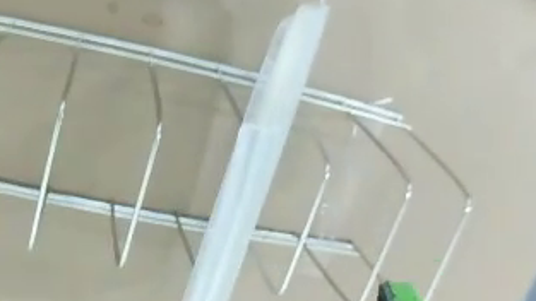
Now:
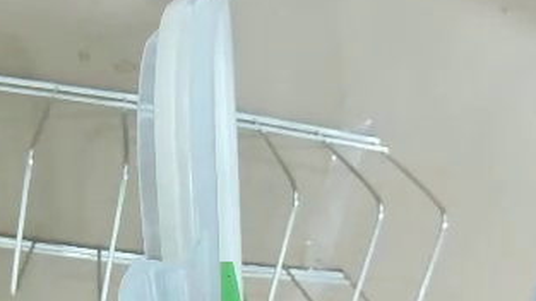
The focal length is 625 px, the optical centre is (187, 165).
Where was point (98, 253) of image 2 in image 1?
[111, 208]
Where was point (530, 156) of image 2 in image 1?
out of view
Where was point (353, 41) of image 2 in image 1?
[387, 16]
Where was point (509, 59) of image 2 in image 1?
out of view
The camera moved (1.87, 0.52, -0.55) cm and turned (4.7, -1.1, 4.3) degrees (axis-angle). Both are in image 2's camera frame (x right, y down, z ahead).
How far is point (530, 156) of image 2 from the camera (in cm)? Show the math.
In image 1: out of view, so can't triangulate
Estimated depth ≈ 37.1 cm
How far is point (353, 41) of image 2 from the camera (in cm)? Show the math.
In image 1: (387, 16)
Lens distortion: too large to triangulate
Estimated depth ≈ 33.7 cm
